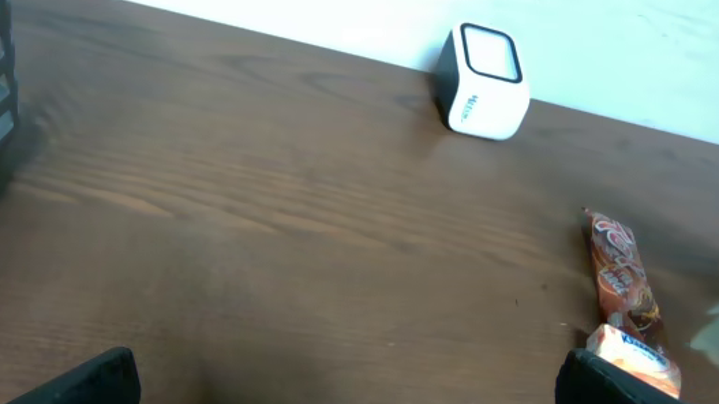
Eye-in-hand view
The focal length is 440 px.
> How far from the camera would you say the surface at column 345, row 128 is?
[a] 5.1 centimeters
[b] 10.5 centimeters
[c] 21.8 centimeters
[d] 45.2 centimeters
d
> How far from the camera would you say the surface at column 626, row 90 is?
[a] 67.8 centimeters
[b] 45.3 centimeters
a
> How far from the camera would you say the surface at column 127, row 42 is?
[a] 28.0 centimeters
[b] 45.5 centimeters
b
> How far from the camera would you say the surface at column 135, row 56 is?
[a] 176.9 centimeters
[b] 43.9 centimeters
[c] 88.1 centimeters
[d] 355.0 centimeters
b
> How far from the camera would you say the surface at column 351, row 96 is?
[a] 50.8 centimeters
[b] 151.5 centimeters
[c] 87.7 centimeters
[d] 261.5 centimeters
a
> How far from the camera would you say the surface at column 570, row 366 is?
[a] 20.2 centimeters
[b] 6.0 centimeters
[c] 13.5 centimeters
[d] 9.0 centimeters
d
